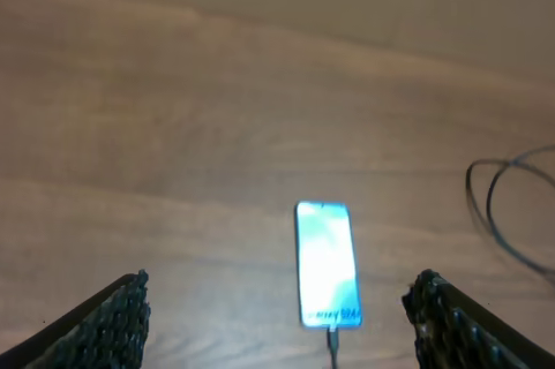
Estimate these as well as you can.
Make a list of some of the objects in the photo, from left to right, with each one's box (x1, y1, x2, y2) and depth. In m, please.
smartphone: [295, 201, 362, 329], 0.462 m
black cable: [327, 329, 339, 369], 0.437 m

